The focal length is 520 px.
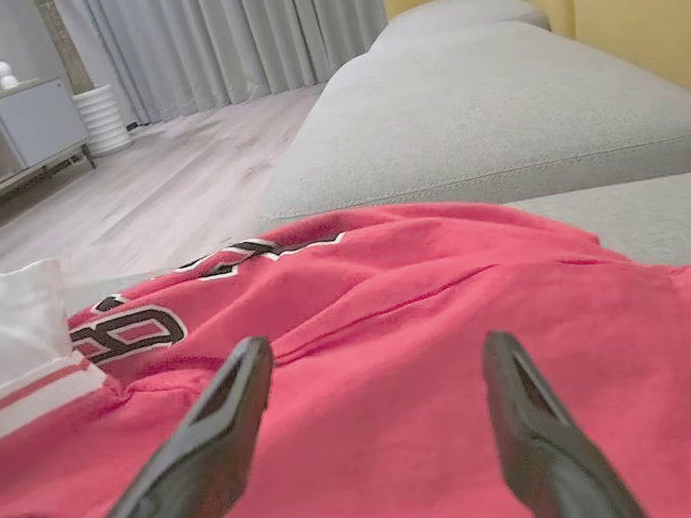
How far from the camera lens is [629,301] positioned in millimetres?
169

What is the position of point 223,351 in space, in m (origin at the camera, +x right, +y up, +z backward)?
(-0.053, -0.041, -0.227)

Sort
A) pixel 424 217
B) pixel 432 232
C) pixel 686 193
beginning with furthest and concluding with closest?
pixel 686 193 → pixel 424 217 → pixel 432 232

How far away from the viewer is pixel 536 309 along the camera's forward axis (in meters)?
0.17

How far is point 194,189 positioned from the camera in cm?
206.5

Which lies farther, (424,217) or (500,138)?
(500,138)

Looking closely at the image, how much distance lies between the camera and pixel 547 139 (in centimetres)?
55.1

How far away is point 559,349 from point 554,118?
0.48 meters

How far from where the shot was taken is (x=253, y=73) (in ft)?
12.07

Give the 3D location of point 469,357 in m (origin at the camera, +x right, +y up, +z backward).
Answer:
(0.040, -0.032, -0.164)

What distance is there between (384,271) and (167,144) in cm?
305.2

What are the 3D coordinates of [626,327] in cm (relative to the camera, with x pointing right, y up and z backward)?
(9.1, -2.2, -16.3)

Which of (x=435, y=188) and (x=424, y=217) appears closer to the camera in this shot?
(x=424, y=217)

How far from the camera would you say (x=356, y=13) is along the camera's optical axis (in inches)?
134.32

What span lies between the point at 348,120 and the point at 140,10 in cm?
344.8

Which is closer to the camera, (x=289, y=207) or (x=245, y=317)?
(x=245, y=317)

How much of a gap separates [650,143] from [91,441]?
54.5cm

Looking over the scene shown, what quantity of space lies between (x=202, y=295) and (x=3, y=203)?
3075 millimetres

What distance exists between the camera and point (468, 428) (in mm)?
156

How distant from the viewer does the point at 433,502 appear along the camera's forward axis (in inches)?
5.81

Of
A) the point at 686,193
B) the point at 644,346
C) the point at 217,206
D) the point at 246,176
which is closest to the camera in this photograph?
the point at 644,346

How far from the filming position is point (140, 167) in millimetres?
2680

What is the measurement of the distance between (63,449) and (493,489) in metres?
0.17
